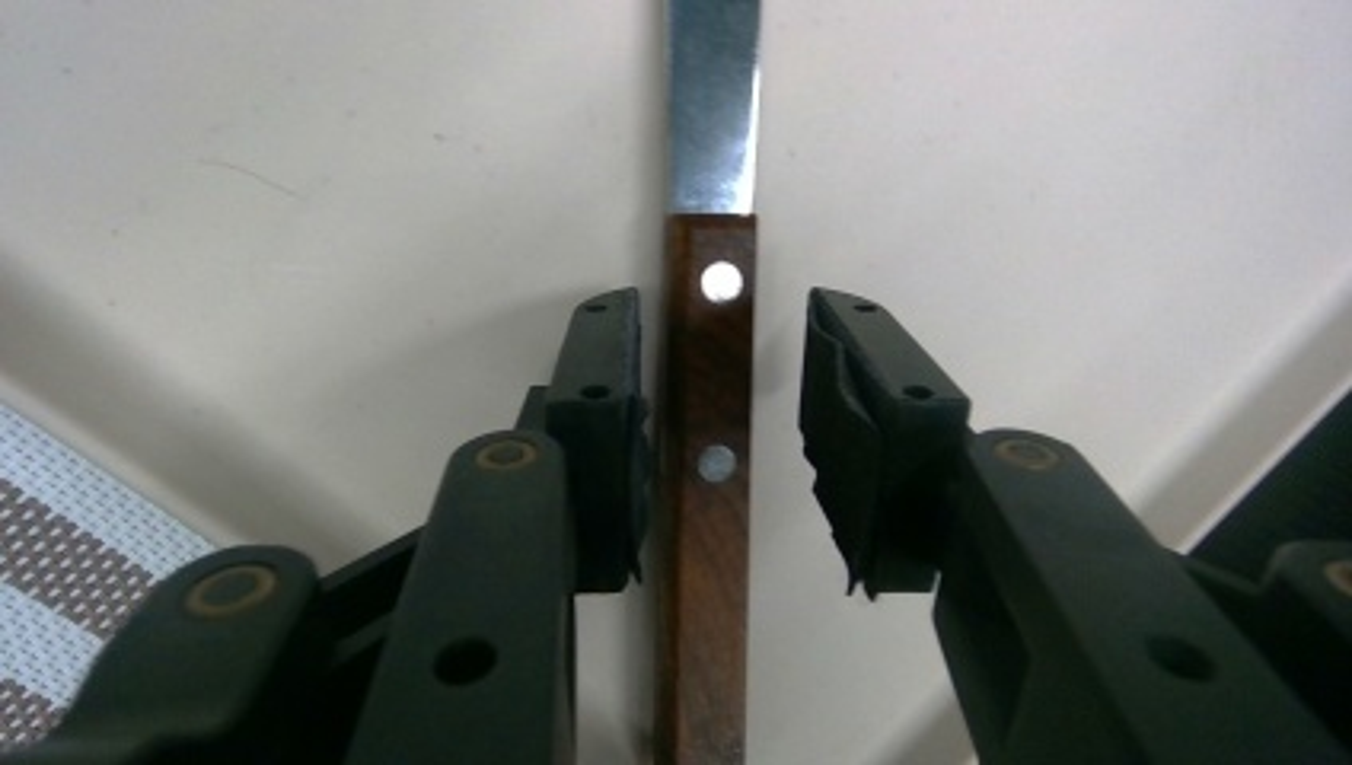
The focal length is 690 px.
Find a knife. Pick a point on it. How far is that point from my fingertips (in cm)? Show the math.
Where the fingertips would meet: at (738, 395), depth ≈ 11.2 cm
Knife: at (706, 709), depth ≈ 10.1 cm
Ahead = object depth − fingertip depth = 10.1 − 11.2 = -1.1 cm
Right of the fingertips ≈ -0.6 cm
Down from the fingertips ≈ 4.6 cm
Distance = √(ahead² + right² + down²) = √((-1.1)² + (-0.6)² + 4.6²) = 4.8 cm
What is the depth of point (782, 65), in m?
0.105
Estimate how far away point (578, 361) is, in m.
0.078
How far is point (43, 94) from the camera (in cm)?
7.9
